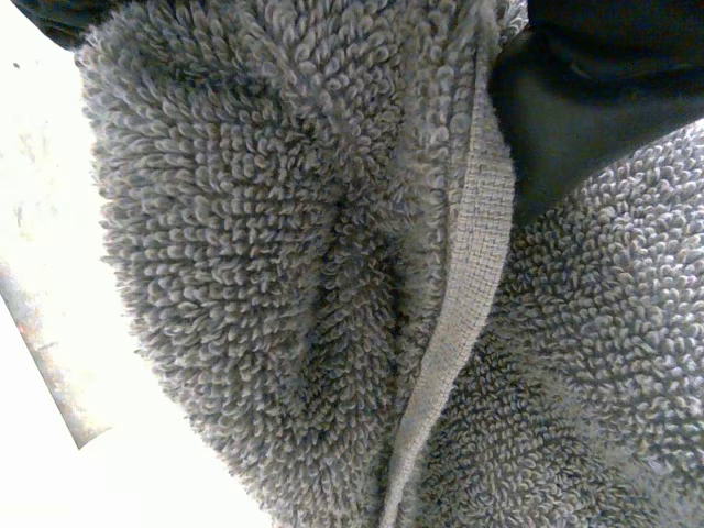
the point at (65, 246) z distance from camera: 21.7 inches
distance from the point at (65, 246) to the point at (63, 369): 6.4 inches
depth at the point at (63, 369): 22.3 inches
depth of the point at (124, 455): 19.0 inches
Euclidean the point at (124, 455)–the point at (58, 199): 12.8 inches
viewer distance to the point at (58, 199): 21.4 inches
depth of the point at (120, 455): 19.2 inches
the point at (83, 376) camera depth: 22.5 inches
